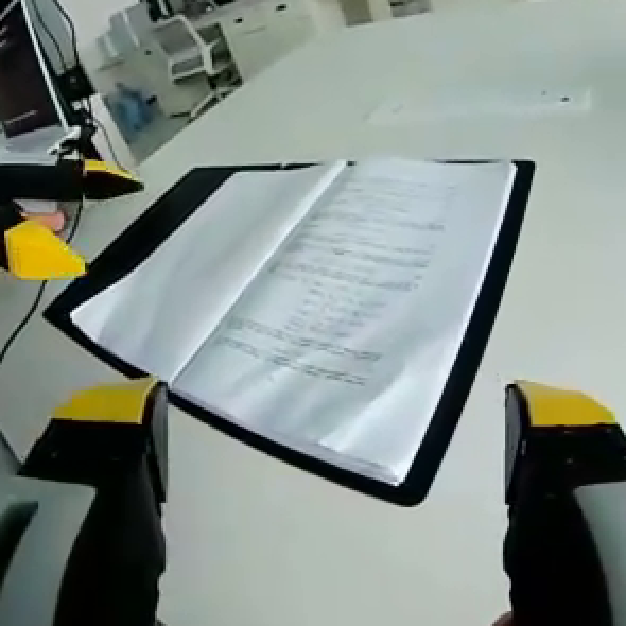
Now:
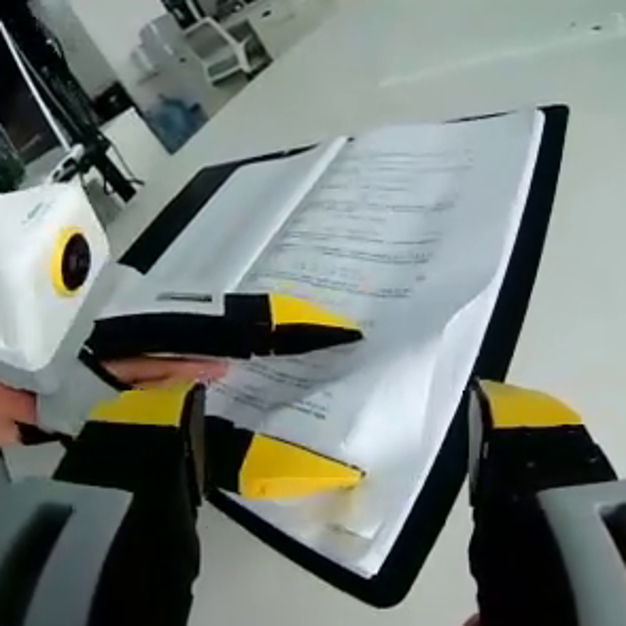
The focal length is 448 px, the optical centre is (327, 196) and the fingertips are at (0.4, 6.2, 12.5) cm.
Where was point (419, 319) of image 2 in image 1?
[419, 311]
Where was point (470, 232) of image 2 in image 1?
[457, 250]
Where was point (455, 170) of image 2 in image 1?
[444, 201]
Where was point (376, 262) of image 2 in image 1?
[383, 262]
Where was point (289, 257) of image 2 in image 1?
[306, 254]
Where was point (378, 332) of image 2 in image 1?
[387, 315]
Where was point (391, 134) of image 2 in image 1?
[388, 165]
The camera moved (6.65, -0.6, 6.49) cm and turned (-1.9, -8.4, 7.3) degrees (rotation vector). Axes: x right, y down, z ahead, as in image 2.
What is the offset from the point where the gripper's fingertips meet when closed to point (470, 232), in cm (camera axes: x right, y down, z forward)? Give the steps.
In image 1: (457, 250)
Lens distortion: small
Corrected for the turn = (457, 250) rotated by (1.9, 8.4, -7.3) degrees = (537, 215)
Parallax in x = 537 - 470 = 67 px
Pixels from centre = 537 - 327 = 210 px
Depth = (focal length · move right - pixels from centre · move ahead) / parallax = (448 · 6.65 - 210 · 6.49) / 67 = (2979.2 - 1362.9) / 67 = 1616.3 / 67 = 24.1 cm
Right of the camera ≈ 8.0 cm
Down from the camera ≈ 2.0 cm
From the fingertips = (right, down, depth) - fingertips = (8.0, 2.0, 24.1) - (0.4, 6.2, 12.5) = (7.6, -4.2, 11.6) cm
If I closed now, would that point be between the fingertips? no
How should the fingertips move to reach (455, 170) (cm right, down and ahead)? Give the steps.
In image 1: (444, 201)
Lens distortion: small
Corrected for the turn = (444, 201) rotated by (1.9, 8.4, -7.3) degrees = (516, 166)
Parallax in x = 516 - 455 = 61 px
Pixels from centre = 516 - 327 = 189 px
Depth = (focal length · move right - pixels from centre · move ahead) / parallax = (448 · 6.65 - 189 · 6.49) / 61 = (2979.2 - 1226.61) / 61 = 1752.59 / 61 = 28.7 cm
Right of the camera ≈ 8.4 cm
Down from the camera ≈ -1.7 cm
From the fingertips = (right, down, depth) - fingertips = (8.4, -1.7, 28.7) - (0.4, 6.2, 12.5) = (8.0, -7.9, 16.2) cm
If I closed now, would that point be between the fingertips? no
